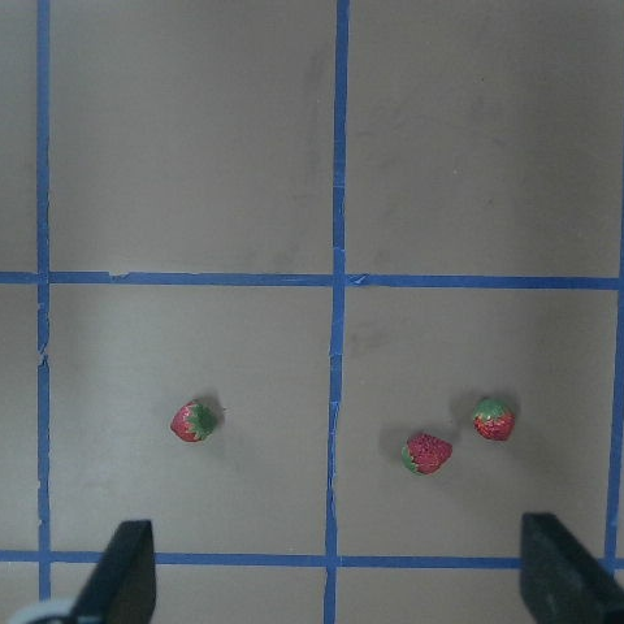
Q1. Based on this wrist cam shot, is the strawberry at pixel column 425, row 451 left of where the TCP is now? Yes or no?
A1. no

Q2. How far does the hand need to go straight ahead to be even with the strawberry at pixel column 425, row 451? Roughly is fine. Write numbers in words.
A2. three hundred ten millimetres

